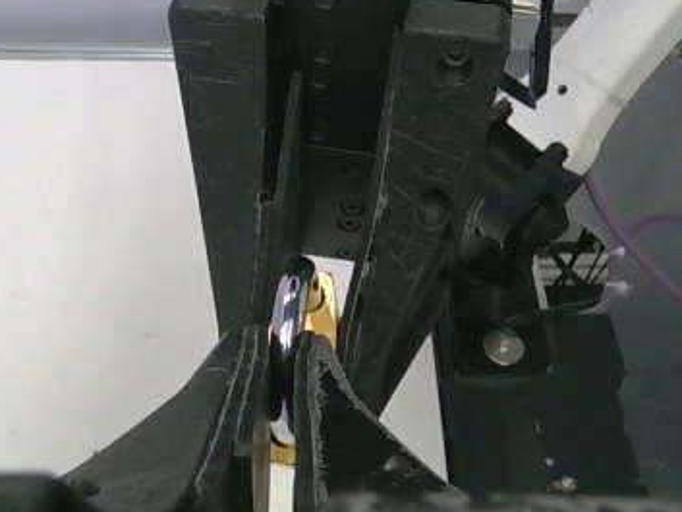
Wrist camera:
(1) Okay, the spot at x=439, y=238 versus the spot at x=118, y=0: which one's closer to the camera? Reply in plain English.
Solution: It looks like the spot at x=439, y=238 is nearer.
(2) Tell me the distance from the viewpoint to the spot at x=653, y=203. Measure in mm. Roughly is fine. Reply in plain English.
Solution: It's roughly 661 millimetres from the lens.
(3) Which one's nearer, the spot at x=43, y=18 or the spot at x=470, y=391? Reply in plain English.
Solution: The spot at x=470, y=391 is closest.
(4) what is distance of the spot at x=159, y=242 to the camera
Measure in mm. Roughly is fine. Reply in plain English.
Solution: Maybe 607 millimetres.
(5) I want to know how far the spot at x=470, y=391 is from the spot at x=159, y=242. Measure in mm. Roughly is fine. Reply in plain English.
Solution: My estimate is 270 millimetres.
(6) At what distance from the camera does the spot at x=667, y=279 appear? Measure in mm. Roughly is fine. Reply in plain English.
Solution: Close to 616 millimetres.
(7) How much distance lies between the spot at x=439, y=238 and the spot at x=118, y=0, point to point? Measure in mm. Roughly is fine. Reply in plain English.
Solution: 655 millimetres or so.
